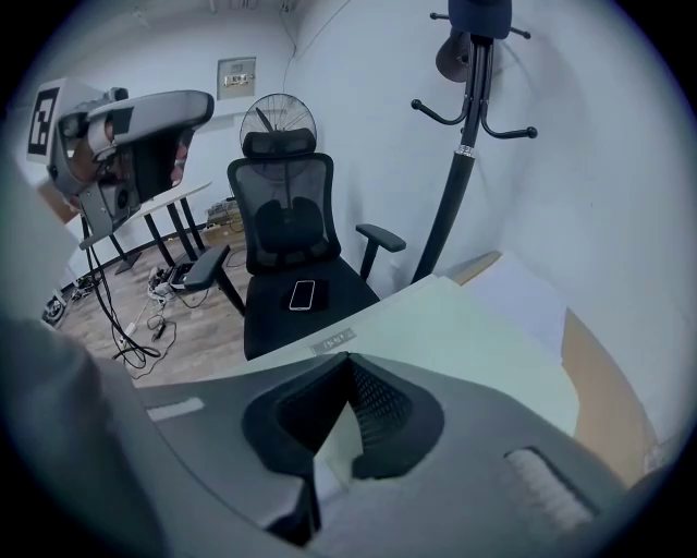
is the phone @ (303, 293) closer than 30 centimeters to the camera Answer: No.
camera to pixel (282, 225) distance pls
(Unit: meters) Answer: 0.720 meters.
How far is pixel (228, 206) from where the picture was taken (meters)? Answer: 1.723 meters.
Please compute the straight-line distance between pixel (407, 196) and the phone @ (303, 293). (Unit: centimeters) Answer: 59.4 centimeters.
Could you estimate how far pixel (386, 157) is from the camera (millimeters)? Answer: 668 millimeters.
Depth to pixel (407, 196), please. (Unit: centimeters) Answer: 64.5 centimeters.
